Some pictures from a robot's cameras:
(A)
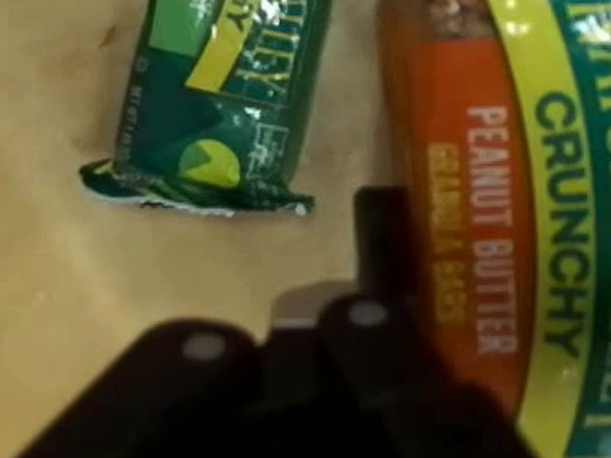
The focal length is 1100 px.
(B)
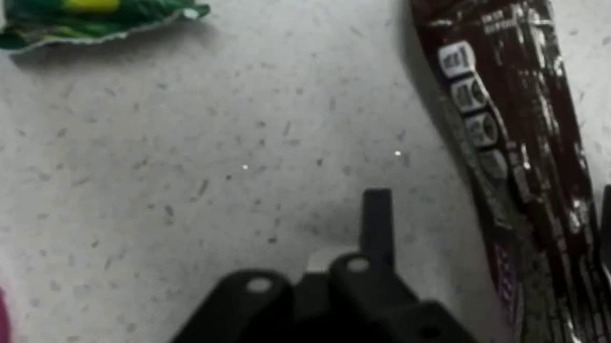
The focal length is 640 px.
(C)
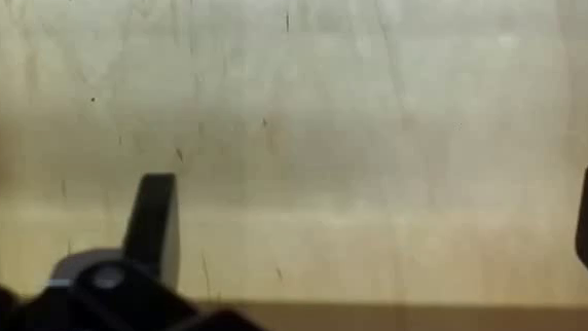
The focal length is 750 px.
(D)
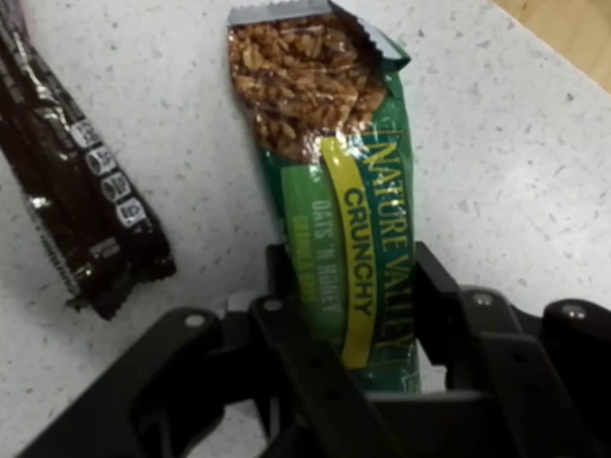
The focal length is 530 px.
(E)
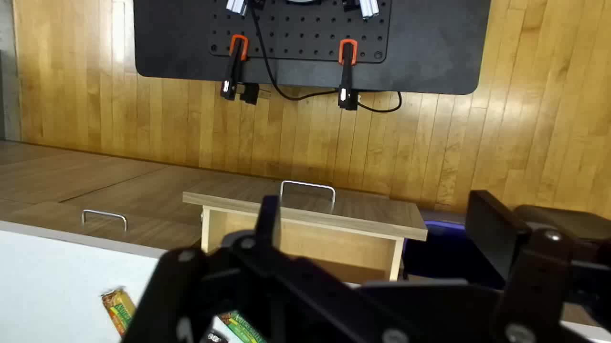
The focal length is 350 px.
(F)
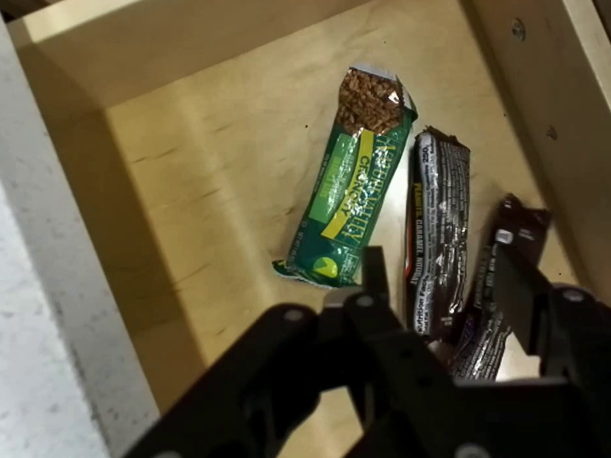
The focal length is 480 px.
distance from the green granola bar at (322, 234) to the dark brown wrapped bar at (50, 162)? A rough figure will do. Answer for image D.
roughly 78 mm
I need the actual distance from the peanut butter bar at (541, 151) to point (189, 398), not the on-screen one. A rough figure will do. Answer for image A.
roughly 61 mm
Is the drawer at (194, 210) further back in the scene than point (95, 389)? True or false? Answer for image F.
true
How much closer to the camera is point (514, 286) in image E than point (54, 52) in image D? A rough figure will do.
77 mm
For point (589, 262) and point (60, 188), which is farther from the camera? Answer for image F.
point (589, 262)
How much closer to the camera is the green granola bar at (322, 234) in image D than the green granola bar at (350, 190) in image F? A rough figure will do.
123 mm
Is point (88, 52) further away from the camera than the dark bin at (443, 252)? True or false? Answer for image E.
true
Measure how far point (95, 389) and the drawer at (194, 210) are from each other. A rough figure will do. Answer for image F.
roughly 162 mm
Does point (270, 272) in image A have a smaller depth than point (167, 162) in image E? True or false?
true
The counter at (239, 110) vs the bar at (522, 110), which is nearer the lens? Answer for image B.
the bar
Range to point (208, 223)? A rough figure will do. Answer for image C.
roughly 408 mm
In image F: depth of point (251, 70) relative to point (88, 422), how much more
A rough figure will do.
roughly 153 mm
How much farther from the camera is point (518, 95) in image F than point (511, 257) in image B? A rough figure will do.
120 mm
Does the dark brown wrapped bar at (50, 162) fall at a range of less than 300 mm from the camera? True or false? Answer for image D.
true
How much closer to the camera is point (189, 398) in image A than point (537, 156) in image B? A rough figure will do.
28 mm
